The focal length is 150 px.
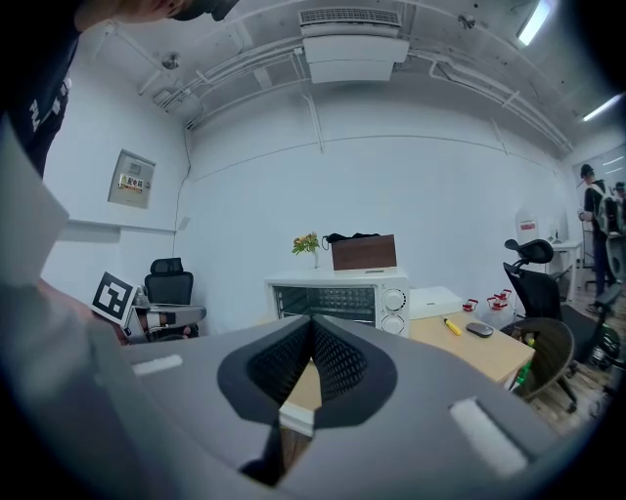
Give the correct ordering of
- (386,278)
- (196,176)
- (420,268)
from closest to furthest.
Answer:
1. (386,278)
2. (420,268)
3. (196,176)

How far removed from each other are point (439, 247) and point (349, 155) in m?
1.161

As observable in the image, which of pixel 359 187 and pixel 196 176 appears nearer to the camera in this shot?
pixel 359 187

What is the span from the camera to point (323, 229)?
124.2 centimetres

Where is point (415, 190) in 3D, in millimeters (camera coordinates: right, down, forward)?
(900, -489, 1125)

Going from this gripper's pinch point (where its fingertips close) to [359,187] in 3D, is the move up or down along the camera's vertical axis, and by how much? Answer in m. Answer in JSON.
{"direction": "up", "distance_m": 0.564}

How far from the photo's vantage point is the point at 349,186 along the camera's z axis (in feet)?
3.996

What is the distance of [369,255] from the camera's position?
0.440 m

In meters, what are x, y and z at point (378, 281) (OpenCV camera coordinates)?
(0.147, 0.083, 0.320)

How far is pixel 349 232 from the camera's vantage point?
1208 millimetres

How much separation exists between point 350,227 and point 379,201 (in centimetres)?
33.4

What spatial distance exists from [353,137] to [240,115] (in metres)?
1.482

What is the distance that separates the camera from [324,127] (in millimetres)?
1267

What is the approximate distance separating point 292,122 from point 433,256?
75.75 inches

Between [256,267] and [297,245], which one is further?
[256,267]

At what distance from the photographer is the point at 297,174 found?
129.2cm

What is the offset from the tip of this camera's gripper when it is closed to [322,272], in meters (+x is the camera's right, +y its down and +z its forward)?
(0.034, 0.036, 0.372)

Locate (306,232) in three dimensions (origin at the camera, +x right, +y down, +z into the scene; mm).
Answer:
(-63, -111, 1262)

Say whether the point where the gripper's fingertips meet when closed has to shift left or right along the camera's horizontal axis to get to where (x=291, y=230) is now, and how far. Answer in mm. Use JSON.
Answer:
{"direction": "left", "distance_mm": 186}

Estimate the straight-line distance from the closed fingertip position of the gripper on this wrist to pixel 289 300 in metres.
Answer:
0.452

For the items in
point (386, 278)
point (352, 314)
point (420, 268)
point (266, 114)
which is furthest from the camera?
point (266, 114)

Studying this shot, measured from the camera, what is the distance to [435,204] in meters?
1.090

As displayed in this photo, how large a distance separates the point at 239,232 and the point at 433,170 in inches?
78.41

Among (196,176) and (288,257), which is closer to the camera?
(288,257)

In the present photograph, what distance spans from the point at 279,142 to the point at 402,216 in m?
1.401

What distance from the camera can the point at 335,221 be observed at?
122.8 cm

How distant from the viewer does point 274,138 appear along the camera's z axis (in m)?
1.343
